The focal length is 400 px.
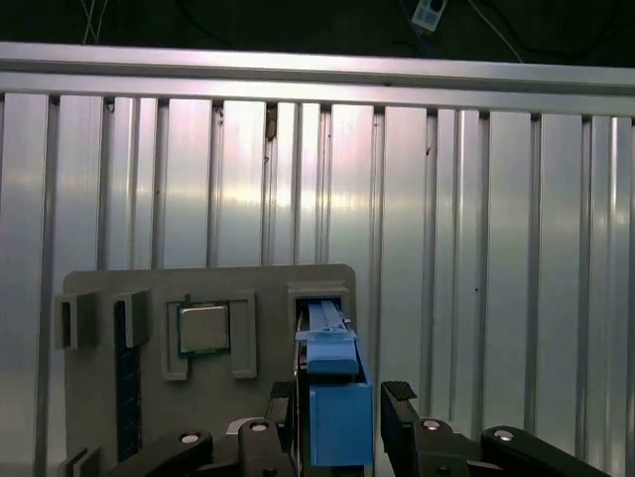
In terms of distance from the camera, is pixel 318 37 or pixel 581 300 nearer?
pixel 581 300

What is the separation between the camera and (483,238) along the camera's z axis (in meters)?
0.297

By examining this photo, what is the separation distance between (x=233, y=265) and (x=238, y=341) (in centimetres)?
5.4

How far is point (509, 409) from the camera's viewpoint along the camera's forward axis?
0.293m

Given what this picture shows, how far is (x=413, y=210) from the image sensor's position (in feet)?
0.964

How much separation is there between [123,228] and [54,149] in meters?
0.078

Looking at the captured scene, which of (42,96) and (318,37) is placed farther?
(318,37)

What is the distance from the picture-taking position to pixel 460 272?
294 mm

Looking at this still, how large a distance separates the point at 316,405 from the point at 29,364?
0.262m

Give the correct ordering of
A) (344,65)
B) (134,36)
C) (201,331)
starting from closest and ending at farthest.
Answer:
(201,331)
(344,65)
(134,36)

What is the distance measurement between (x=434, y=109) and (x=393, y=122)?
0.034m

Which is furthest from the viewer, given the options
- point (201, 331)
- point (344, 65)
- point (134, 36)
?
point (134, 36)

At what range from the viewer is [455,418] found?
292 mm

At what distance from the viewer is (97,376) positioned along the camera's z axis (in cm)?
27.6

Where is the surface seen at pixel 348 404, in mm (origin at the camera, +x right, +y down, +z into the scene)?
(11, 53, 129)

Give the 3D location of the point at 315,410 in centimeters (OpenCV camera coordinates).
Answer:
(0.0, 5.4, 12.7)

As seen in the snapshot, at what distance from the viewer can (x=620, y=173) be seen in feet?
0.979

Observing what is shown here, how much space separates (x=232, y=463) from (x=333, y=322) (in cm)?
9.6

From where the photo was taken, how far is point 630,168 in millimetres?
300

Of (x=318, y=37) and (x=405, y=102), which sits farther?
(x=318, y=37)

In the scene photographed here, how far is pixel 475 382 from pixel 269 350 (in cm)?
15.6

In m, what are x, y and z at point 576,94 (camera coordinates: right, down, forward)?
(0.199, -0.113, 0.296)

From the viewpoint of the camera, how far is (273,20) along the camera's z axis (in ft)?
3.715
